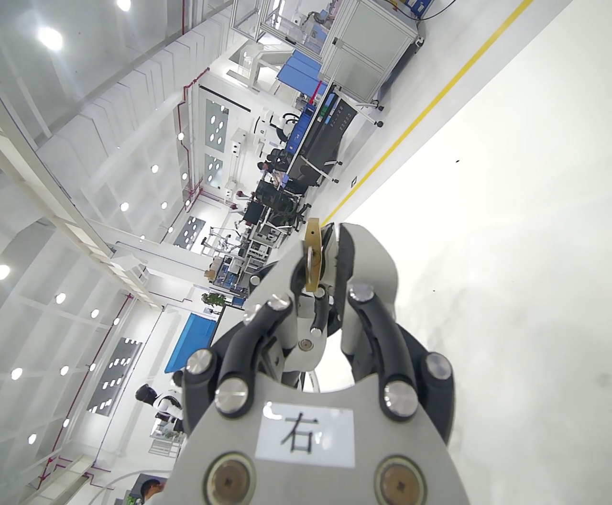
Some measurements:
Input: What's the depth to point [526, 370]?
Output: 7 in
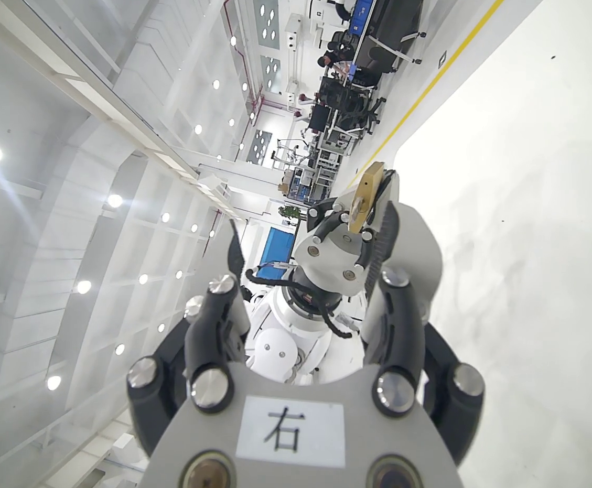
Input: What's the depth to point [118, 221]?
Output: 184 in
